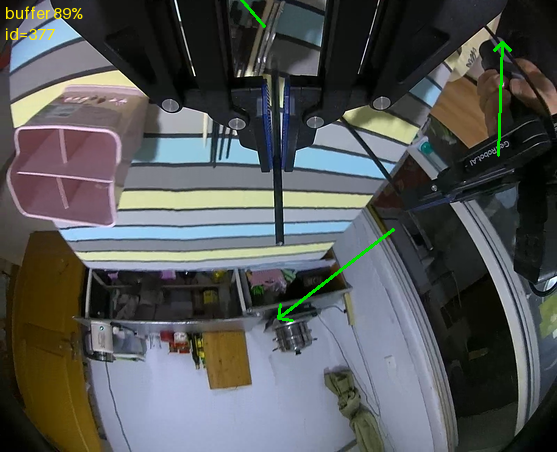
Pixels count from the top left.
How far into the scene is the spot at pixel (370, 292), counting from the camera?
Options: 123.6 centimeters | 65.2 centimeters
123.6 centimeters
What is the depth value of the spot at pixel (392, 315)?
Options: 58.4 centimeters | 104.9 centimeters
104.9 centimeters
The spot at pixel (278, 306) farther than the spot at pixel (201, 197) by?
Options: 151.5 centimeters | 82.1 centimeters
82.1 centimeters
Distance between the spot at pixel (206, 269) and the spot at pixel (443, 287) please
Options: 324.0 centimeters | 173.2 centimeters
324.0 centimeters
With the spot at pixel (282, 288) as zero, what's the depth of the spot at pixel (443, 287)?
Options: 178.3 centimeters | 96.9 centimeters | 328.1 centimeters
96.9 centimeters
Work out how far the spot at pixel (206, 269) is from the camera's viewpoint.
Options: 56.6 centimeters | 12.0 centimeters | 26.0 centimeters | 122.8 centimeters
56.6 centimeters
